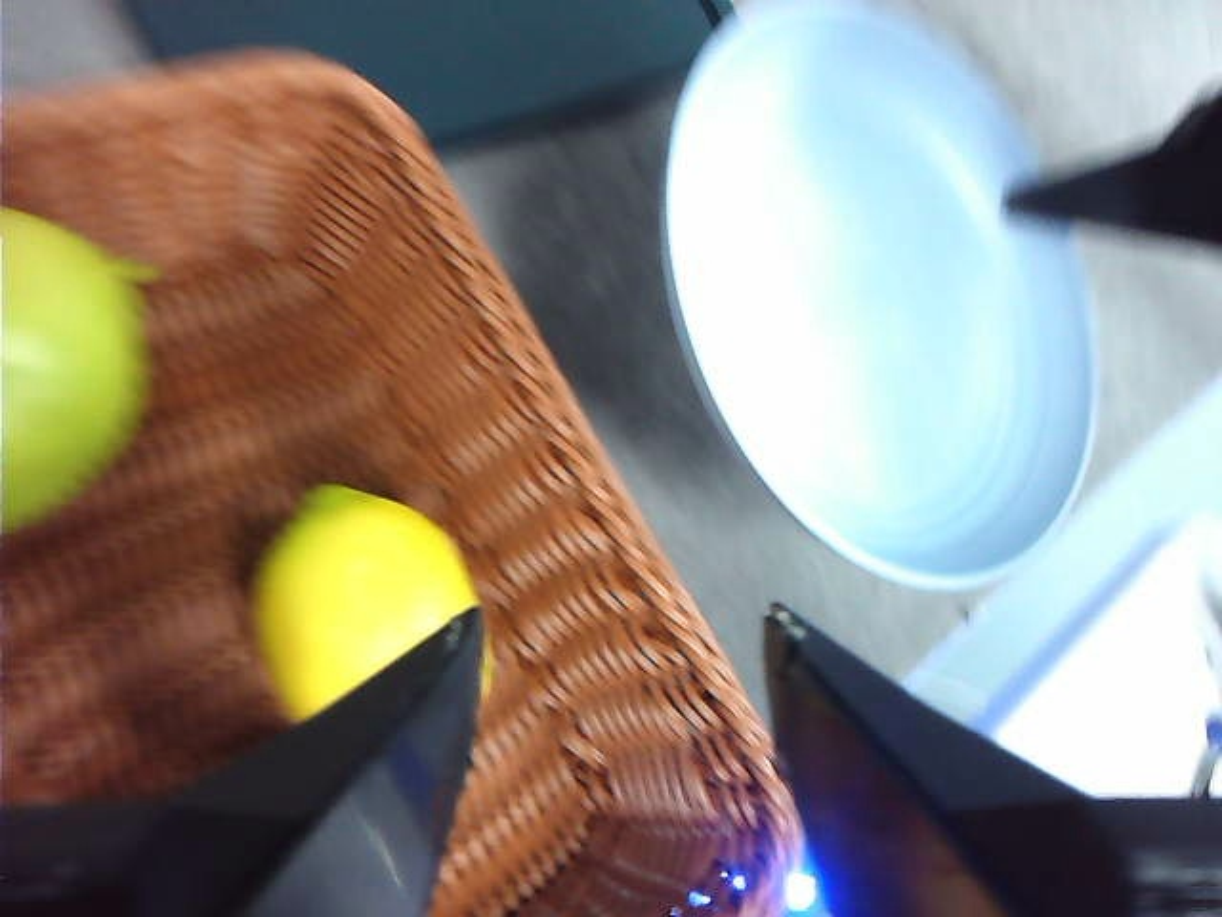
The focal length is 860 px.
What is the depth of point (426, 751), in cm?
10.1
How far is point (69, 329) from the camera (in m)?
0.20
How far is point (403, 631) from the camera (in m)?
0.22
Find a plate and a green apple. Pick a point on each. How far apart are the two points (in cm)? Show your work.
Plate: pixel (888, 333), depth ~ 37.6 cm
Green apple: pixel (73, 352), depth ~ 20.2 cm
Offset in the image plane ~ 24.4 cm
Depth offset = 37.6 - 20.2 = 17.4 cm
Straight-line distance = sqrt(offset in the image plane**2 + depth offset**2) = sqrt(24.4**2 + 17.4**2) = 30.0 cm
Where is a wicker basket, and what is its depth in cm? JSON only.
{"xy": [340, 335], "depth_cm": 29.1}
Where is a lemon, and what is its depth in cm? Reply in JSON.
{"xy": [358, 581], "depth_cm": 22.4}
